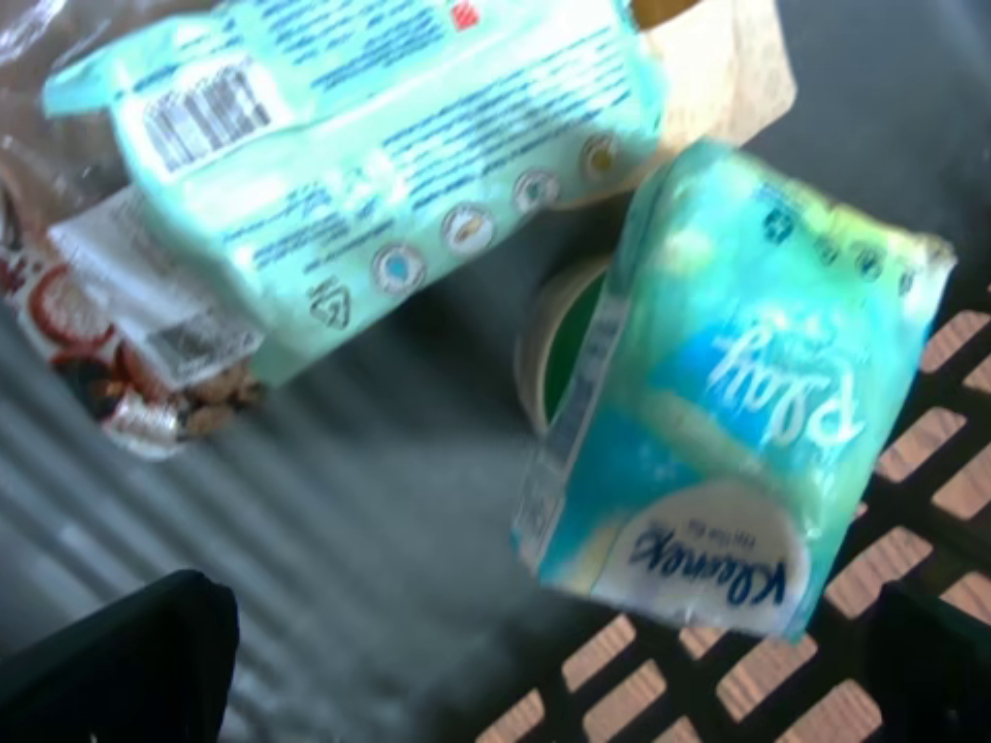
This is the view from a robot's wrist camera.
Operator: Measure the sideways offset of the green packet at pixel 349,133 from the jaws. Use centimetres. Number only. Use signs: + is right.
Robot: -4.1
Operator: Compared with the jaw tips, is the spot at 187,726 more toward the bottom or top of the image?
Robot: bottom
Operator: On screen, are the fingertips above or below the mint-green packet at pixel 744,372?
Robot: below
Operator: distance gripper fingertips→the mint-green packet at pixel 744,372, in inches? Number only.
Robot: 1.9
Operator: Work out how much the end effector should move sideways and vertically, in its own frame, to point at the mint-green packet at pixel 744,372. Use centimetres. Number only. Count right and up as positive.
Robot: 3.2, 2.6
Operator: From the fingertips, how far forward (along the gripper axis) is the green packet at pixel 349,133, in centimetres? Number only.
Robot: 8.2
